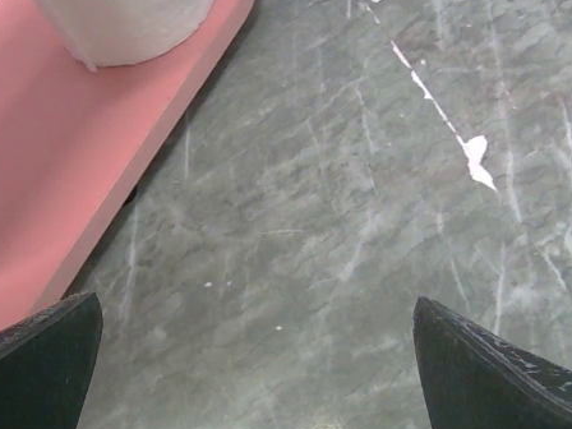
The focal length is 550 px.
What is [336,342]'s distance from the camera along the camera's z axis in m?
0.253

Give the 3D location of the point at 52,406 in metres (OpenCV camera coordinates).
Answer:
(-0.051, 0.042, 0.116)

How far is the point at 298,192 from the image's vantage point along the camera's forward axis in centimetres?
29.6

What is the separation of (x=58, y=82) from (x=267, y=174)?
0.468ft

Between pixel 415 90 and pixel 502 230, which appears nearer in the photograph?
pixel 502 230

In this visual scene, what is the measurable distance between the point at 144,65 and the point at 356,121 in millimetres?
127

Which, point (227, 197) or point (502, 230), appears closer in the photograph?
point (502, 230)

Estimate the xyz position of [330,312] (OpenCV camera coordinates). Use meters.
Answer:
(0.021, 0.047, 0.261)

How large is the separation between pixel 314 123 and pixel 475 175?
9.2cm

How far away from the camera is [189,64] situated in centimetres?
31.8

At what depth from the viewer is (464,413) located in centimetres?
10.8

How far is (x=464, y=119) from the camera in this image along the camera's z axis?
29.8cm

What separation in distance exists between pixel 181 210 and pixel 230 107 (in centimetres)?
7.2

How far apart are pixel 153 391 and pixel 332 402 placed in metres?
0.086

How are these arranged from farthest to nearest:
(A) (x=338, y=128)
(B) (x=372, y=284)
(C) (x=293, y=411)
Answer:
(A) (x=338, y=128)
(B) (x=372, y=284)
(C) (x=293, y=411)

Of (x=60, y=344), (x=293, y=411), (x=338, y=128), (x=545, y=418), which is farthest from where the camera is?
(x=338, y=128)

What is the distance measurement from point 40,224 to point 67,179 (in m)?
0.028

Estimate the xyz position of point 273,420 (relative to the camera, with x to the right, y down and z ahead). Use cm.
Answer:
(-0.5, 9.2, 24.2)

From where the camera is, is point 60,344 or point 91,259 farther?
point 91,259

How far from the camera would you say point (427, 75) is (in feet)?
1.038

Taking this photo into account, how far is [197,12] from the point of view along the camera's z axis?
0.323m

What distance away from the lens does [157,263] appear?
0.292 metres

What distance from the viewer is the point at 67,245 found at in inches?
10.81
